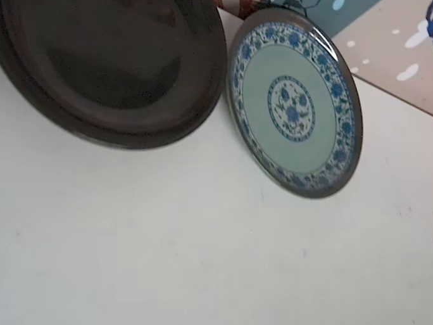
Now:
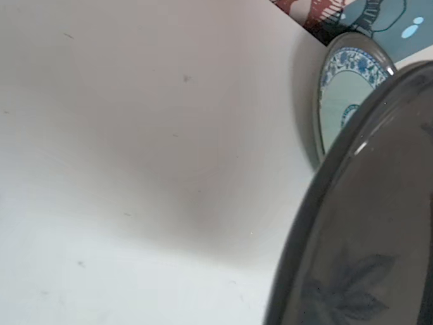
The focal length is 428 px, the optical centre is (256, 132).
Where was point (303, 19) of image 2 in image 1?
[236, 7]
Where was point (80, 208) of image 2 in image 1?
[13, 190]
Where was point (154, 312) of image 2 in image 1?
[88, 270]
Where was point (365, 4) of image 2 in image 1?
out of view
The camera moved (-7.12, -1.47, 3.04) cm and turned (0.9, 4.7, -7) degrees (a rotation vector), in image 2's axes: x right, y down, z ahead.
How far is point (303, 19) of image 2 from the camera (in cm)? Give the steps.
Same point in image 1: (236, 7)
Lens distortion: small, but non-square pixels can throw off triangulation
Estimated depth ≈ 33.4 cm
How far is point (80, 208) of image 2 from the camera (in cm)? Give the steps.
Same point in image 1: (13, 190)
Lens distortion: small, but non-square pixels can throw off triangulation
Estimated depth ≈ 17.5 cm
